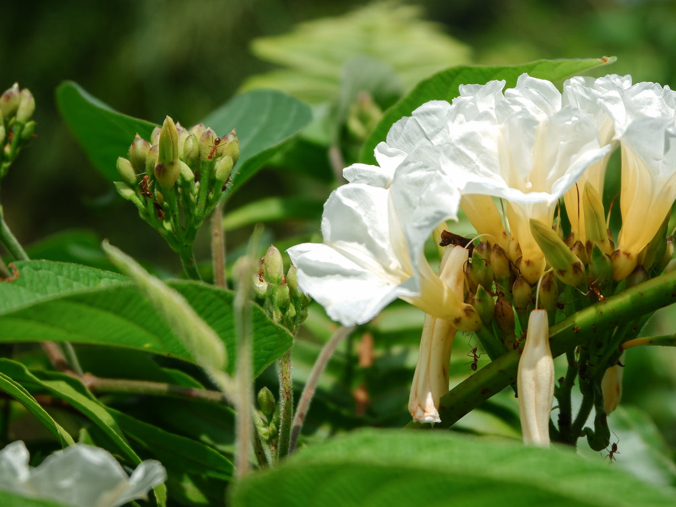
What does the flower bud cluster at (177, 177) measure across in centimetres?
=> 3.7cm
